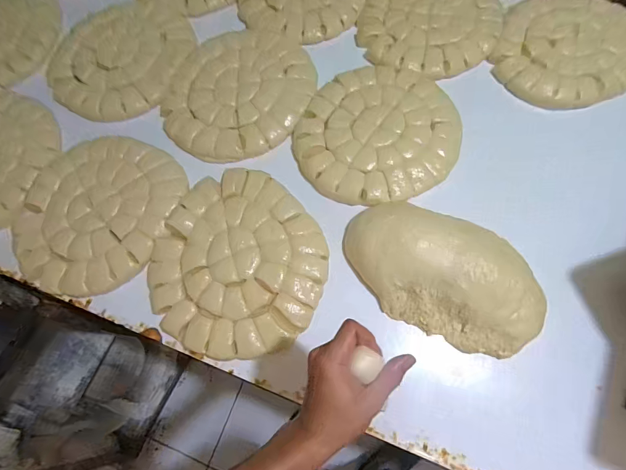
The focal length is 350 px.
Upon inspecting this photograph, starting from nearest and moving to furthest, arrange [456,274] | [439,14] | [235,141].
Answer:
[456,274] → [235,141] → [439,14]

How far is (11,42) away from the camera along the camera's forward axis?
760 mm

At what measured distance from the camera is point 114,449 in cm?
126.5

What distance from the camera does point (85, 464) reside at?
111.3 centimetres

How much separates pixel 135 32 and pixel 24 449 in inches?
49.11

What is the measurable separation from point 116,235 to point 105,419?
3.302 feet

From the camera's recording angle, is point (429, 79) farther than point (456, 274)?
Yes

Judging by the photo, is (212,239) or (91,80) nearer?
(212,239)

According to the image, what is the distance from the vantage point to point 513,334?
1.831 ft

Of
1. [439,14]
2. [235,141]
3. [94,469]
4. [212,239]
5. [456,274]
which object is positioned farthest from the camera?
[94,469]

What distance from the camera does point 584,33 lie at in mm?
731

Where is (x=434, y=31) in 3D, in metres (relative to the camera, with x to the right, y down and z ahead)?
(0.258, -0.434, 0.750)

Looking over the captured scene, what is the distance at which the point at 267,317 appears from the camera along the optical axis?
0.579 meters

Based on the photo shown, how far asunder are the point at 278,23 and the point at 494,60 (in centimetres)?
46.7

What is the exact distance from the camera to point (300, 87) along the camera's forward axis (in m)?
0.725

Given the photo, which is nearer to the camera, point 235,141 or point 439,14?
point 235,141

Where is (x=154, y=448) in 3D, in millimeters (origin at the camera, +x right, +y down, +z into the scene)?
(-560, 754, 1247)

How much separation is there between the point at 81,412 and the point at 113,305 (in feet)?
2.864

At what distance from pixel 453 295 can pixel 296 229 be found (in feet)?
0.933

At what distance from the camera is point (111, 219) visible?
2.057 ft

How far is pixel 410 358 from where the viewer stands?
0.364 m

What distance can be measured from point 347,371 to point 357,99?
21.47 inches

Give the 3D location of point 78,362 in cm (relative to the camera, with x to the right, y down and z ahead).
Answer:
(-70.1, 38.2, 105.2)
